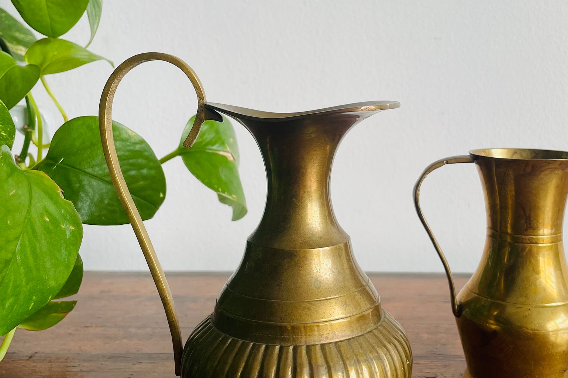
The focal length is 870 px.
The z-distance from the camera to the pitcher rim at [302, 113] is 12.0 inches.
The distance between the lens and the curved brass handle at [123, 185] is 12.6 inches.
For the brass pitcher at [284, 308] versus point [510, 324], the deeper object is point [510, 324].
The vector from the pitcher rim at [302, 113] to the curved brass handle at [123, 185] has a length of 2.9 inches.
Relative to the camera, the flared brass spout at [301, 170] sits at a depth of 12.7 inches.
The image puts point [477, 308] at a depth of 15.0 inches.
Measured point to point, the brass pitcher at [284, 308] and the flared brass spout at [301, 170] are 2.0 inches apart.
